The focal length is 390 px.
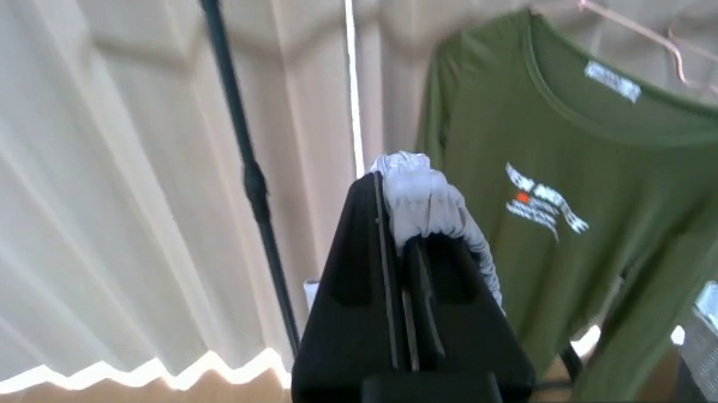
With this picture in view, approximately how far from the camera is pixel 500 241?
2.114 feet

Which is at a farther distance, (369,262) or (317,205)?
(317,205)

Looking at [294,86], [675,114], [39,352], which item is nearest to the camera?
[675,114]

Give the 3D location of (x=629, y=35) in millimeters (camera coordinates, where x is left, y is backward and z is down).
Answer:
(-448, -651, -276)

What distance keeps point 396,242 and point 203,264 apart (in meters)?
0.87

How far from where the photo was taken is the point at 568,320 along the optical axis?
62.3 centimetres

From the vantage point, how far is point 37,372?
1.21 m

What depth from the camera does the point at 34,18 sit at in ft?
1.98

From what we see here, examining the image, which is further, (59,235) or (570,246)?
(59,235)

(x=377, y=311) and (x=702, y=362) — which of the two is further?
(x=702, y=362)

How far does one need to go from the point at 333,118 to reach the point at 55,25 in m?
0.44

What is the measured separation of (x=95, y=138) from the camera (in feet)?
2.41

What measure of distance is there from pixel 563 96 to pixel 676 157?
137mm

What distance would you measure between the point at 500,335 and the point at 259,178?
0.50m

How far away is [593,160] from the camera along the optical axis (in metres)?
0.48

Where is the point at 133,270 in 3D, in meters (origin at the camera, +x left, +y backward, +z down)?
(0.533, -0.925, 0.163)

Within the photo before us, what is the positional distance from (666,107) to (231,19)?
0.57 metres

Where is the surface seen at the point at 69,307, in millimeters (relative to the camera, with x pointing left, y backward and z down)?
(745, -1002, 273)

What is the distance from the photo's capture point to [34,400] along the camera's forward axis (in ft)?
3.85

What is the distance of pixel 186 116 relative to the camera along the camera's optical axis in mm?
696

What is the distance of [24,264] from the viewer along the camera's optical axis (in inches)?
35.54

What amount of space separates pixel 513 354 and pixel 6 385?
5.513ft

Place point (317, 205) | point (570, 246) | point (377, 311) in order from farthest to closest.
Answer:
1. point (317, 205)
2. point (570, 246)
3. point (377, 311)
